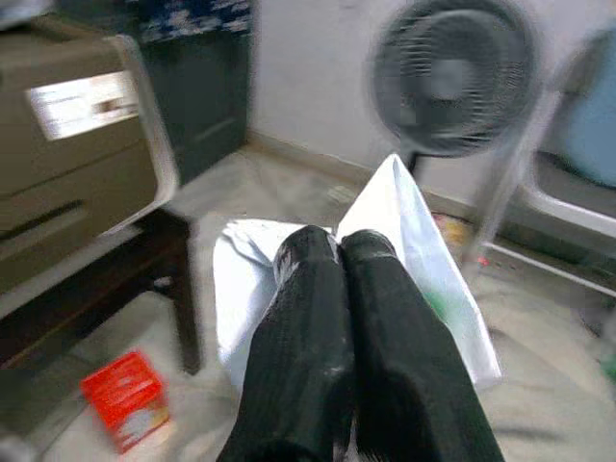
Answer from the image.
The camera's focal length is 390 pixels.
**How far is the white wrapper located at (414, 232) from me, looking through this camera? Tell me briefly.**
Approximately 0.122 m.

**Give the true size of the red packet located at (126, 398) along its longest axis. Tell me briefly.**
0.163 m or so.

